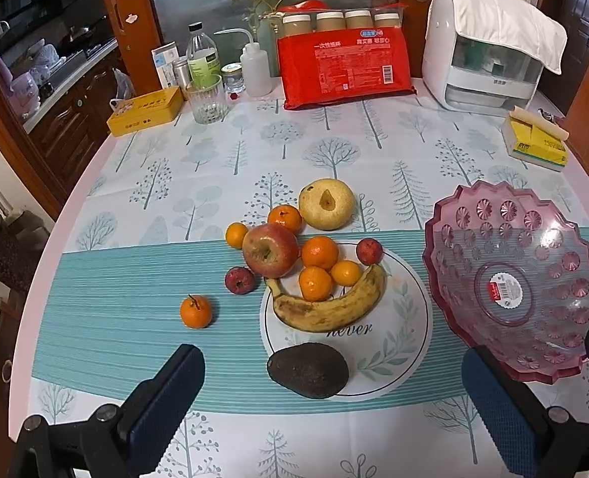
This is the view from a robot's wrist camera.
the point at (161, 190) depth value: 51.0 cm
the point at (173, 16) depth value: 59.8 cm
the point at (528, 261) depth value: 34.8 cm
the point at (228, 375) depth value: 32.1 cm
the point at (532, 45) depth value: 38.7 cm
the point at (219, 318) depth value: 36.4 cm
